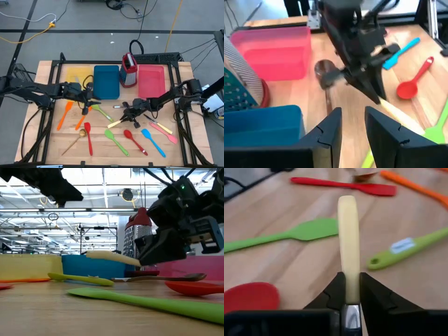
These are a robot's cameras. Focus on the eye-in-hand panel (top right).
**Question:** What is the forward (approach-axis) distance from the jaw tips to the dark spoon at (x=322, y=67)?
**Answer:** Roughly 30.6 cm.

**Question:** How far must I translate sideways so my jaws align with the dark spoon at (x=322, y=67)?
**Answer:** Left: 5.3 cm.

